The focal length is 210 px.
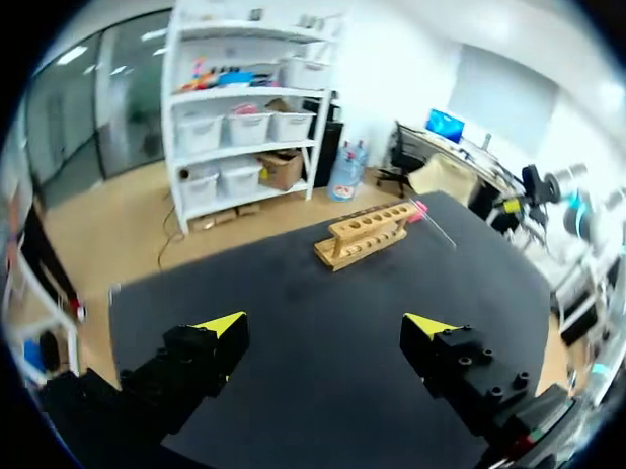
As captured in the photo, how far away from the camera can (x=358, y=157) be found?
227.5 cm

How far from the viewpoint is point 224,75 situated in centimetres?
99.8

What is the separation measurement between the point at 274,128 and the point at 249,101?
408 mm

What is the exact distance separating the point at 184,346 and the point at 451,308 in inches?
17.79

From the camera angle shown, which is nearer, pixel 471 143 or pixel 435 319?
pixel 435 319

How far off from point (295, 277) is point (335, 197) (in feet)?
5.70

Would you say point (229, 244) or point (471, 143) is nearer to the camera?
point (229, 244)

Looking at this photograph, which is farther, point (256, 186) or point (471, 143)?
point (471, 143)

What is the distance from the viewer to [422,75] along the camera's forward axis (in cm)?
196.9

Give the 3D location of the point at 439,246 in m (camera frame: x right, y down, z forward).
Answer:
(0.342, 0.032, 0.508)

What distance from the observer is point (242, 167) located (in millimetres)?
1497

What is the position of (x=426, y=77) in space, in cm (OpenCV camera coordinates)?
(150.2, -215.2, 199.6)

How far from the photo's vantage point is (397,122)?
197.6 cm

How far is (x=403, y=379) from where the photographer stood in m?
0.24

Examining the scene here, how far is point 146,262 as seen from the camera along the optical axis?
118.6cm

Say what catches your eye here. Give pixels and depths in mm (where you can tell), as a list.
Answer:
- black table (294,325): 300 mm
- wooden tube rack (368,232)

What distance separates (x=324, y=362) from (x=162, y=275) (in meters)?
0.32

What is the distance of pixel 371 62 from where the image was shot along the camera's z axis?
171.8cm
